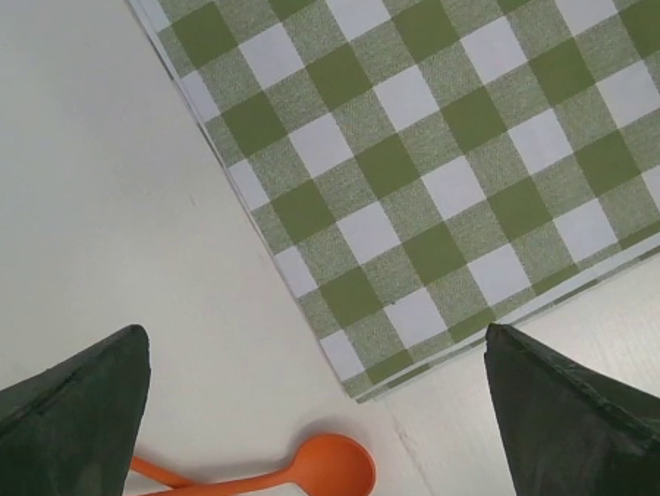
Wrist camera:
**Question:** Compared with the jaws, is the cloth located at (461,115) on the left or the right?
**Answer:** right

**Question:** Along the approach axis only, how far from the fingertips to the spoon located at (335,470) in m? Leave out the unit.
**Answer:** 0.031

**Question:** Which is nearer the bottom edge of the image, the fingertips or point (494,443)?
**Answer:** point (494,443)

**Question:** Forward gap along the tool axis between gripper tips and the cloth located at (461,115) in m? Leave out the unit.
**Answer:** 0.159

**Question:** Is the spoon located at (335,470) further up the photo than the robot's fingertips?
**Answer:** no

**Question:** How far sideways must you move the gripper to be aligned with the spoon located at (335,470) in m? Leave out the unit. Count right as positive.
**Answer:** 0.008

